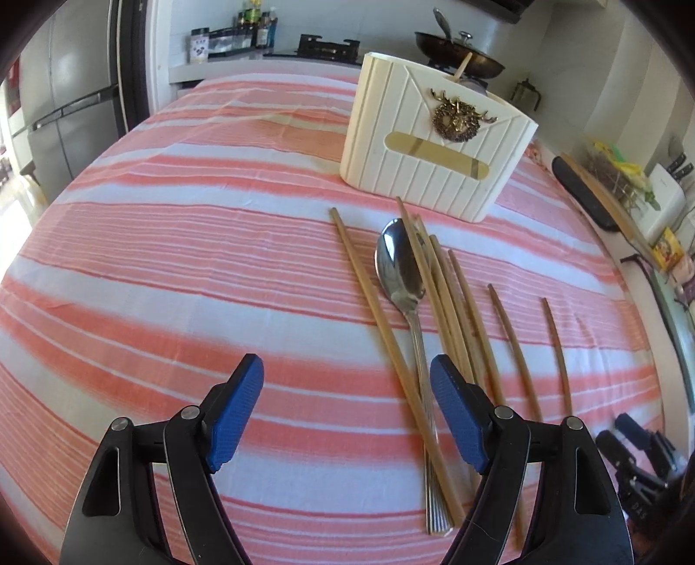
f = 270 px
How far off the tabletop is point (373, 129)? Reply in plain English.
It's 5.9 centimeters up.
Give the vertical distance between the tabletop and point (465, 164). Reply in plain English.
Its height is 5.5 centimeters.
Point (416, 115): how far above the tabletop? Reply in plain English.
It's 8.2 centimeters up.
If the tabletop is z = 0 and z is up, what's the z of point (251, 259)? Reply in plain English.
It's 0.0 centimeters up.
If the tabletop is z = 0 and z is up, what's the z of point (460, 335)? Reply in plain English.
Its height is 0.0 centimeters.
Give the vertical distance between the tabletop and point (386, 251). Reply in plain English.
It's 1.5 centimeters up.
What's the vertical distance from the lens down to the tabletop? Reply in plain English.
It's 13.5 centimeters up.
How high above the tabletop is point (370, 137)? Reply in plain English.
Its height is 5.2 centimeters.
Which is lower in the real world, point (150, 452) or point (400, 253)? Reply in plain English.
It's point (400, 253).
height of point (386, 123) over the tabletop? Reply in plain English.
Its height is 6.8 centimeters.
